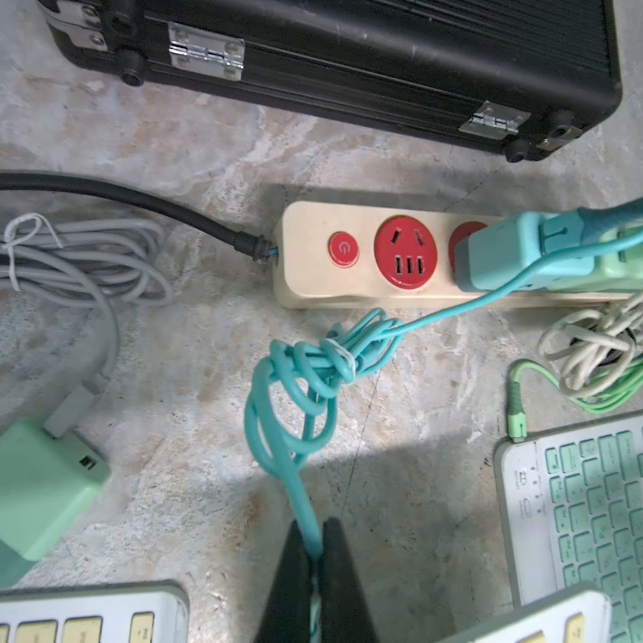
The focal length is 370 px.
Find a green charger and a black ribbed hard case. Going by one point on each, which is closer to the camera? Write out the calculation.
Green charger: at (12, 503), depth ~ 13.6 cm
Black ribbed hard case: at (491, 70), depth ~ 18.3 cm
Compare the depths: 13.6 < 18.3
Closer to the camera: green charger
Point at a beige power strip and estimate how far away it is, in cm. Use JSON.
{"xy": [328, 266], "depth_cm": 18.1}
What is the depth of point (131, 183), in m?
0.186
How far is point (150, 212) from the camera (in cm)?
18.7
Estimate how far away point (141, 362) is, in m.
0.178
